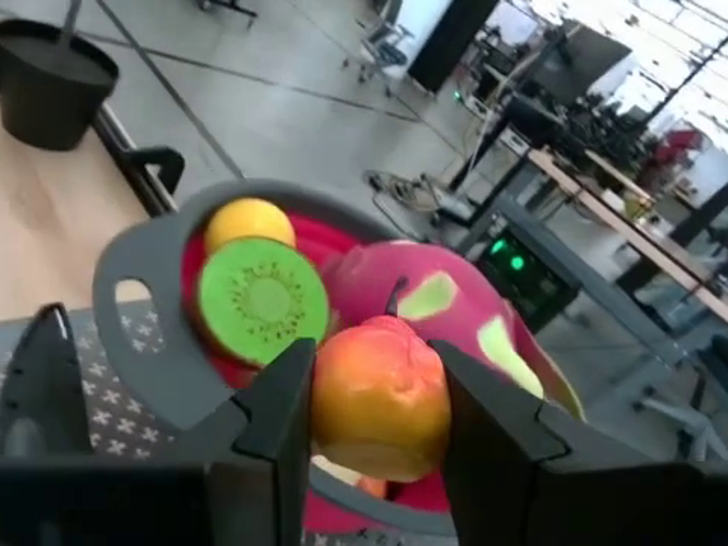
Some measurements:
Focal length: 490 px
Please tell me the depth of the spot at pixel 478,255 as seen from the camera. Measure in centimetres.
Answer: 298.3 cm from the camera.
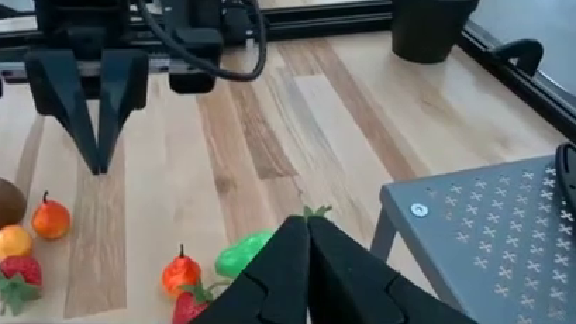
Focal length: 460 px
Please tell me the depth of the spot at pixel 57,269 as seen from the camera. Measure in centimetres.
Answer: 36.4 cm from the camera.
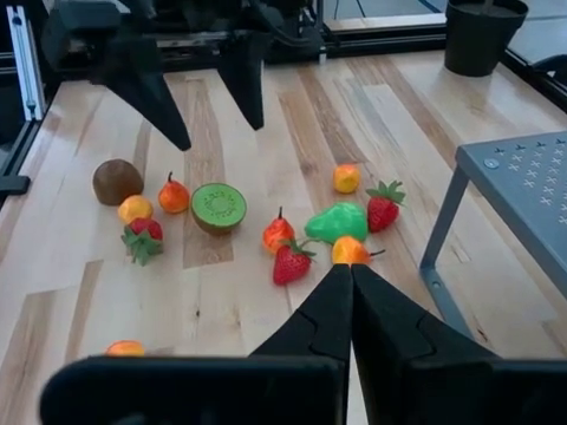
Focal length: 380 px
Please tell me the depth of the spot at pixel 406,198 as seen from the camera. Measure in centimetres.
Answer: 41.1 cm from the camera.
